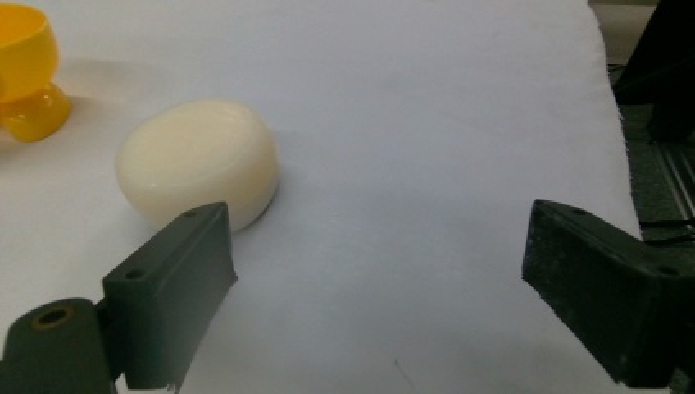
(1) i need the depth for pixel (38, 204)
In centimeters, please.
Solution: Roughly 18.1 centimeters
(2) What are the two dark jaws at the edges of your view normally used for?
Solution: They are used for gripping and picking up objects.
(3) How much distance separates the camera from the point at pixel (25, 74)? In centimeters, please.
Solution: Roughly 19.6 centimeters
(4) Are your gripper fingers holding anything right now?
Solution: No, they are empty.
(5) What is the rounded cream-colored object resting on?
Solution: It is resting on a white cloth-like surface.
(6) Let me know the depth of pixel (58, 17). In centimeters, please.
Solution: Roughly 34.3 centimeters
